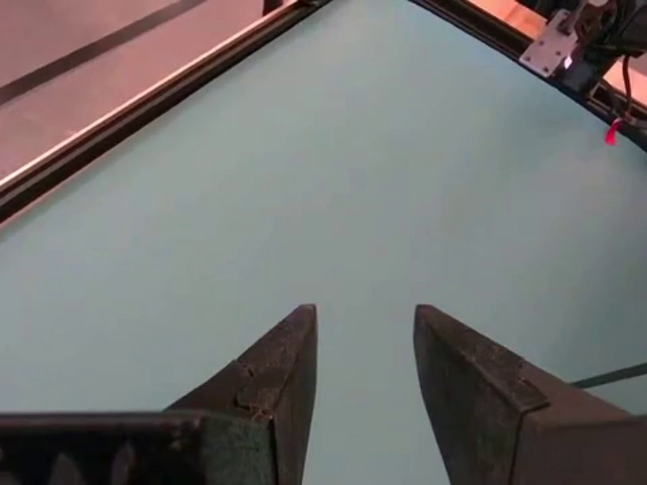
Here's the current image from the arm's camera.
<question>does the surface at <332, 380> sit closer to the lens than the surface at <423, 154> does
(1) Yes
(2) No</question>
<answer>(1) Yes</answer>
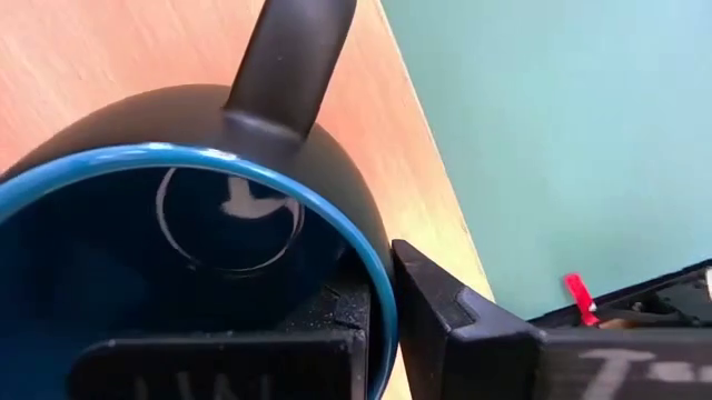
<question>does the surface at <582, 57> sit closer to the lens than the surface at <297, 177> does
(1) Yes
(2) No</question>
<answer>(2) No</answer>
